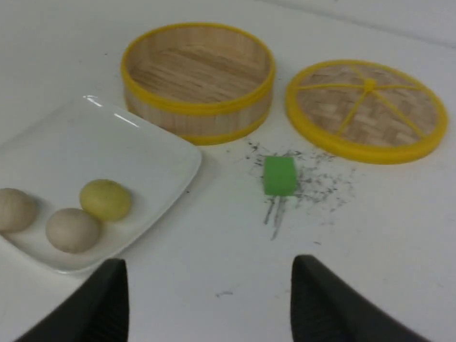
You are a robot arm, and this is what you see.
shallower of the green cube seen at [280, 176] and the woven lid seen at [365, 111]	green cube
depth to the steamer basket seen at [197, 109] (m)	0.550
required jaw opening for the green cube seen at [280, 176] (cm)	4.0
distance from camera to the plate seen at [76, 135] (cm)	59.9
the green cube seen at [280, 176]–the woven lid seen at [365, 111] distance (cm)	17.8
